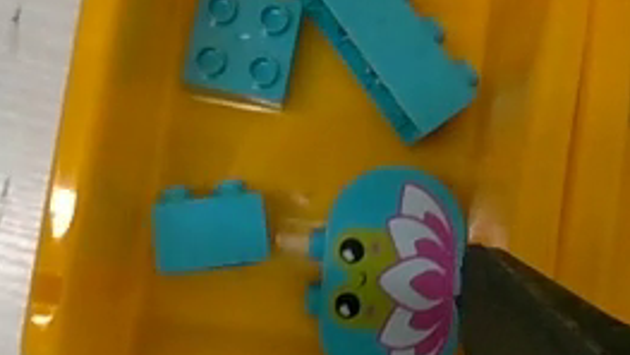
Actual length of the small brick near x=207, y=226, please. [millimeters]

Around 32 millimeters.

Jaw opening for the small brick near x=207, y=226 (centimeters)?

Around 2.2 centimeters.

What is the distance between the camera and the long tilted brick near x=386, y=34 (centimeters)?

Around 26.6 centimeters.

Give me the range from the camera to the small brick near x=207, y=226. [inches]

Around 10.5 inches.

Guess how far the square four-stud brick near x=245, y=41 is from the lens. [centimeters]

Around 28.1 centimeters.

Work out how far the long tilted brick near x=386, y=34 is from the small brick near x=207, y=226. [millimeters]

Around 74 millimeters.

